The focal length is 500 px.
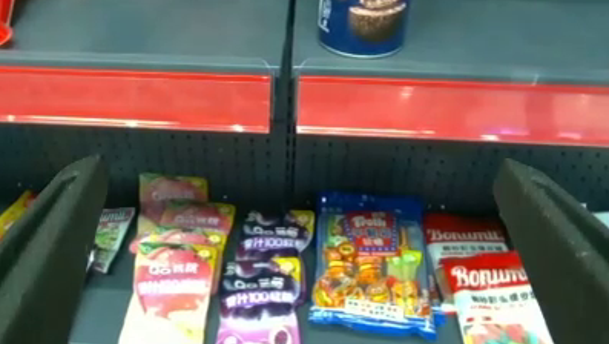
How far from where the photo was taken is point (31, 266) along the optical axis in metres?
0.088

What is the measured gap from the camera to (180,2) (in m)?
0.444

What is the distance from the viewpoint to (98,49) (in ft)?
1.190

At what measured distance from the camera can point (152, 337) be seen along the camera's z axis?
0.618m

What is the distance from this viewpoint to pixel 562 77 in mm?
346

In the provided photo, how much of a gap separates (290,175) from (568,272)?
0.696 meters

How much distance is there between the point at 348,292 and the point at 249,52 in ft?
1.308

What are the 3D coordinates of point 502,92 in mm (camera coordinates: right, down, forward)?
(133, -52, 345)

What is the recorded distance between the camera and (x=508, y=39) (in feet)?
1.286

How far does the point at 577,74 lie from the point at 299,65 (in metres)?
0.187

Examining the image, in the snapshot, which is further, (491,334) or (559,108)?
(491,334)

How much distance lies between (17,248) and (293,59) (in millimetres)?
292

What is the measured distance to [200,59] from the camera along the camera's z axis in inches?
13.88

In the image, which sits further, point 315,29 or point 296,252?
point 296,252

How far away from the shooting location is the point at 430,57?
0.360 meters

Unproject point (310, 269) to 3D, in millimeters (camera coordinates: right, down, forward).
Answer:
(9, 143, 714)

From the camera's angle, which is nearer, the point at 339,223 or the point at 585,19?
the point at 585,19

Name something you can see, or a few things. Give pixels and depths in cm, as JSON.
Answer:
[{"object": "candy bags", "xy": [235, 295], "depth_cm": 67.0}]
